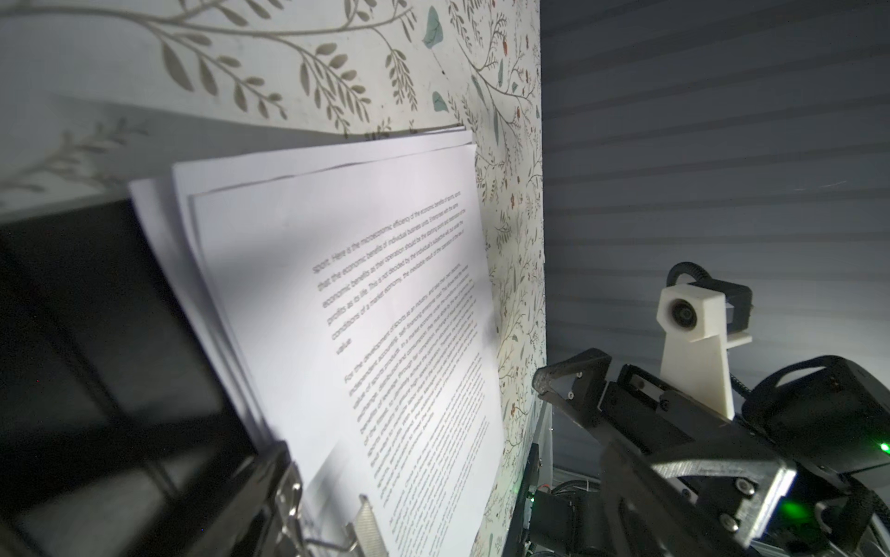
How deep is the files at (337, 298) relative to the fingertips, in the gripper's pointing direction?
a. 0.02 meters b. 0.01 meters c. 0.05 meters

c

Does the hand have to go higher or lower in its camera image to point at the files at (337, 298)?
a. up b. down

a

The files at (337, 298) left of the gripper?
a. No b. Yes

b

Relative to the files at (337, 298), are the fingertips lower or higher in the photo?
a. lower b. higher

a

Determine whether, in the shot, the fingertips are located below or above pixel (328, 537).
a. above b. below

a

